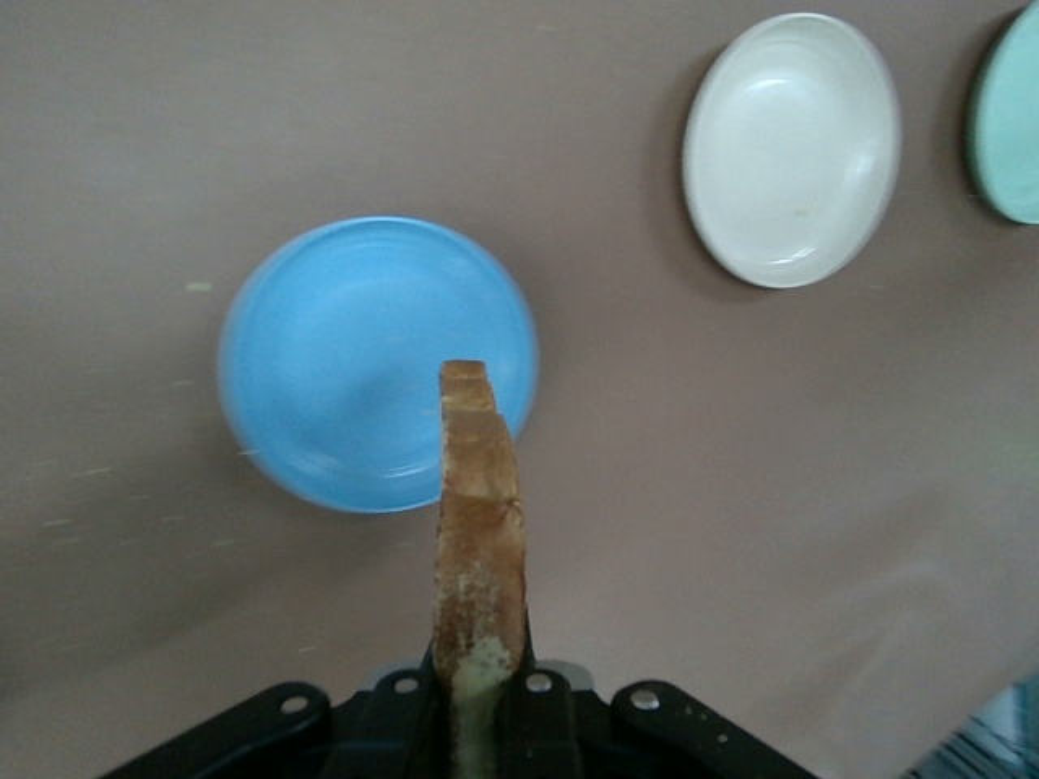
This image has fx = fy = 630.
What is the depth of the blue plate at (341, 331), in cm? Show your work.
Physical span: about 20.0 cm
Edge pixels: (255, 460), (493, 261)
Apparent span = sqrt((493 - 255)^2 + (460 - 261)^2) = 310 px
Depth = focal length * physical span / apparent span = 630 * 20.0 / 310 = 40.6 cm
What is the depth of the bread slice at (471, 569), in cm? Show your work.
Physical span: about 1.7 cm
Edge pixels: (435, 569), (523, 569)
Apparent span = 523 - 435 = 88 px
Depth = focal length * physical span / apparent span = 630 * 1.7 / 88 = 12.2 cm
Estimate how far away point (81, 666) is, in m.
0.418
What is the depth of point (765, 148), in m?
0.491
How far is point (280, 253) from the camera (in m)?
0.393
